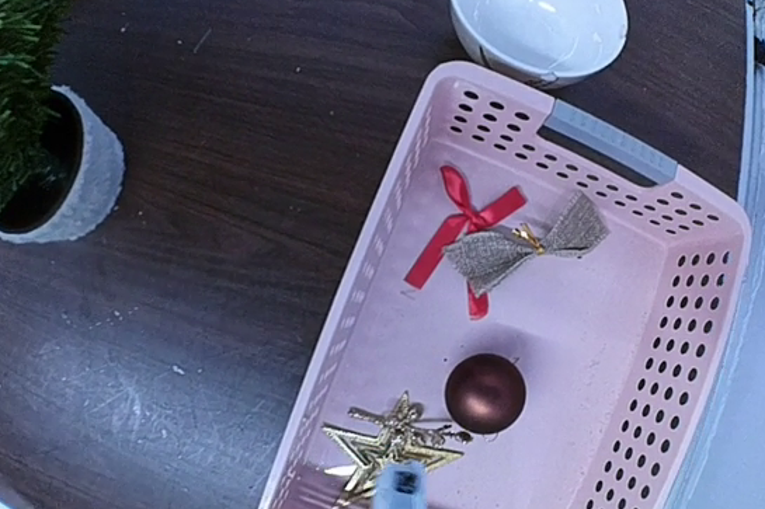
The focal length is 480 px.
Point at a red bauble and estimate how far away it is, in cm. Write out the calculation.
Location: (486, 391)
Endpoints: (445, 394), (525, 394)
Apparent size = 525 - 445 = 80 px
True size ~ 4.7 cm
Distance from the camera = focal length * true size / apparent size = 480 * 4.7 / 80 = 28.2 cm
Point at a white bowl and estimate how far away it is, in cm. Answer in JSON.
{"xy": [545, 24], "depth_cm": 28.7}
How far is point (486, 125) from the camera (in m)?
0.263
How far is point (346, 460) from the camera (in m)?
0.298
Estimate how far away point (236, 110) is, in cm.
30.0
